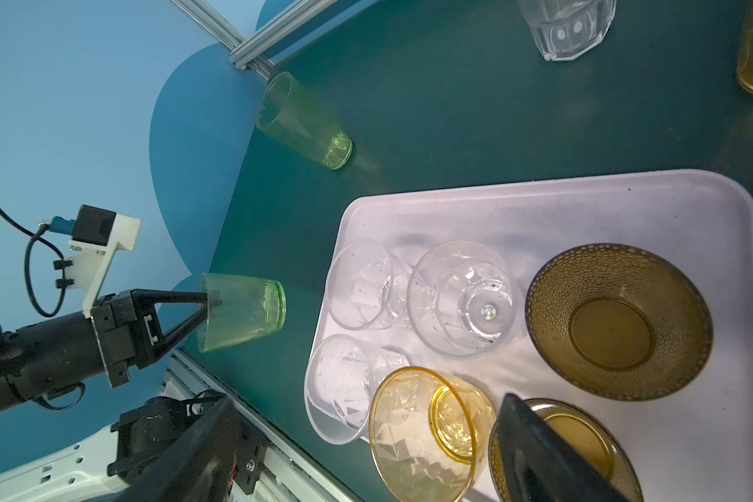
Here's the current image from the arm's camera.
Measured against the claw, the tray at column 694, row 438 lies right.
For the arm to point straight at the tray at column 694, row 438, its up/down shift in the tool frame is 9.9 centimetres down.
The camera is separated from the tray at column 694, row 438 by 19.1 centimetres.
